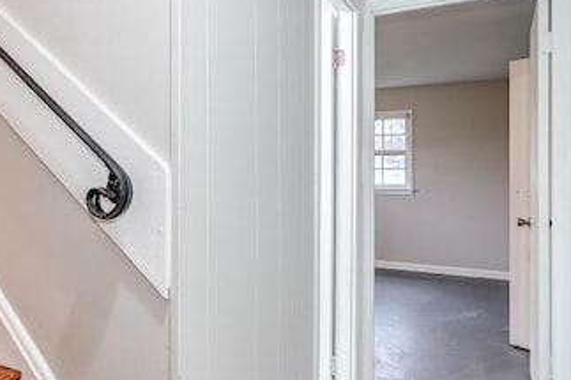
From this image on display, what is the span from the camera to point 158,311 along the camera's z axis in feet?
3.53

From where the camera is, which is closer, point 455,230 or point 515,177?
point 515,177

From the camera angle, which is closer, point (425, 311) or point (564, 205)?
point (564, 205)

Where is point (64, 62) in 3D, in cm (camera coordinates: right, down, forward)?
(-54, -31, 116)

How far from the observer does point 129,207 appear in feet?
3.54

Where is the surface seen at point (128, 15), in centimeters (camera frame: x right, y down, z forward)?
(-36, -40, 110)

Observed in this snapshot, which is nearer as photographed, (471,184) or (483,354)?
(483,354)

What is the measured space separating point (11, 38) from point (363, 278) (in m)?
1.98

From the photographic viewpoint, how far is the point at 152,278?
3.49 ft

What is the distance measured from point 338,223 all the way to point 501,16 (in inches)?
88.3

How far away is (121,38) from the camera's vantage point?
1109mm

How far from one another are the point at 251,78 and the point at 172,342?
2.45ft

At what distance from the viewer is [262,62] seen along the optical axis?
1485 millimetres

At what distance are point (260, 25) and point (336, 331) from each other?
1.65 metres

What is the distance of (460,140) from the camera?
21.3 ft

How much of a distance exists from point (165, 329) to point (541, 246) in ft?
6.61

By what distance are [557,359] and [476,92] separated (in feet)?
14.9

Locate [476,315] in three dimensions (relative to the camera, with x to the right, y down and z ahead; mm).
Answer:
(1538, 1056, 4593)

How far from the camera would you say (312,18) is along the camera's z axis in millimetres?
1875

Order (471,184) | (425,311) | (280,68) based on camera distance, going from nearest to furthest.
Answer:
(280,68) < (425,311) < (471,184)

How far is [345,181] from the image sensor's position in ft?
8.36

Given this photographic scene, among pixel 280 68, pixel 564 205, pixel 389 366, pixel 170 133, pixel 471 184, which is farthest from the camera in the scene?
pixel 471 184

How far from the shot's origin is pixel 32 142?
118 cm
